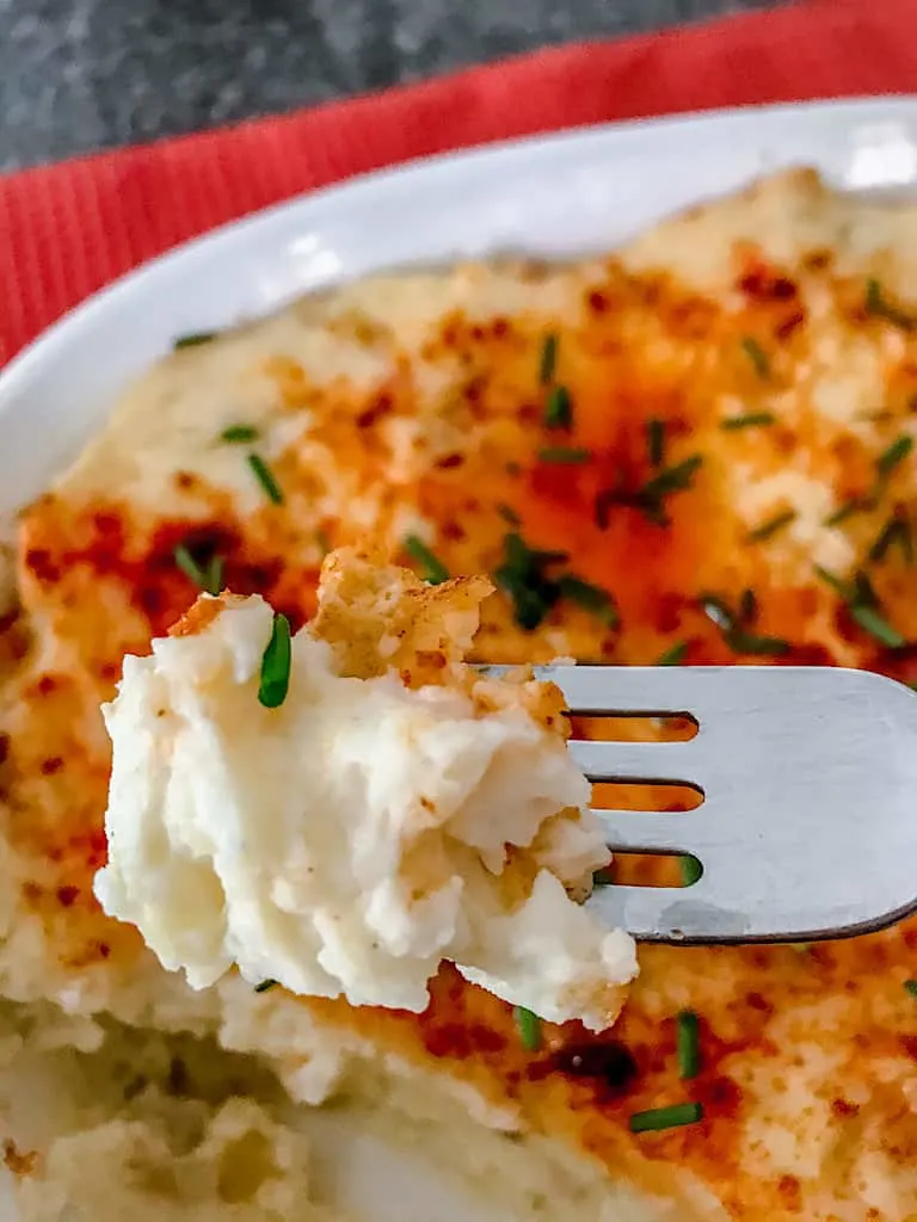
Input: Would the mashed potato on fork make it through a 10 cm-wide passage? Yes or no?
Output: yes
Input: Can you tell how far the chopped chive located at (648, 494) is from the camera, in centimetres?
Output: The distance between the camera and the chopped chive located at (648, 494) comes out to 24.4 cm.
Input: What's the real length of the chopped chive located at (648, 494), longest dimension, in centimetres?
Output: The longest visible dimension of the chopped chive located at (648, 494) is 1.3 cm.
